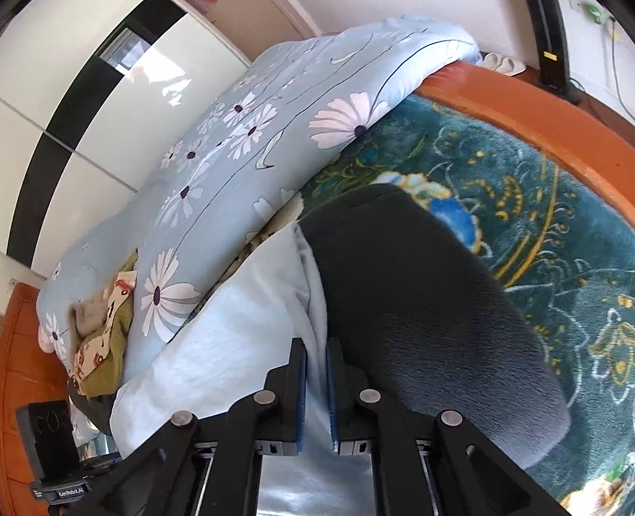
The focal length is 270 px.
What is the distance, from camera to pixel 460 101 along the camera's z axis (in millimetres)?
316

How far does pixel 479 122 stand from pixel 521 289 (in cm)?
23.7

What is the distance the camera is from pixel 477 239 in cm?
23.3

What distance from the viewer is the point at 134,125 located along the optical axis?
3.774ft

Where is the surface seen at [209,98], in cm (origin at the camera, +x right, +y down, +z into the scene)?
(-62.1, -94.7, 127.6)

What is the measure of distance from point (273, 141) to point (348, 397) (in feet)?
1.400

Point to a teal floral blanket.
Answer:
[574,238]

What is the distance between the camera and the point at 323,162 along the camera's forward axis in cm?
38.9

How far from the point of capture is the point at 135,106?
108.1 centimetres

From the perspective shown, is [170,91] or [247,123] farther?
[170,91]

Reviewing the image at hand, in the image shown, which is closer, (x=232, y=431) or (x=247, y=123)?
(x=232, y=431)

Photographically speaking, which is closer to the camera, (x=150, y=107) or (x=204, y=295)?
(x=204, y=295)

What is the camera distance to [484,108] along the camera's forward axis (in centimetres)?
28.8

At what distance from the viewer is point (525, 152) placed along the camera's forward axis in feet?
0.758

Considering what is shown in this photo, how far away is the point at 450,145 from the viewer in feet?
0.973

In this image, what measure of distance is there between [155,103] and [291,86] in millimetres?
1160

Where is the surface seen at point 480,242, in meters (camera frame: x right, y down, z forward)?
(0.162, -0.018, 0.230)

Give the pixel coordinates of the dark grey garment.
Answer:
(422, 308)

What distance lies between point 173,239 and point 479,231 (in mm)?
566

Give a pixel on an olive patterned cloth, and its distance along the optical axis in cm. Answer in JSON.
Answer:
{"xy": [106, 343], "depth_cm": 50.1}
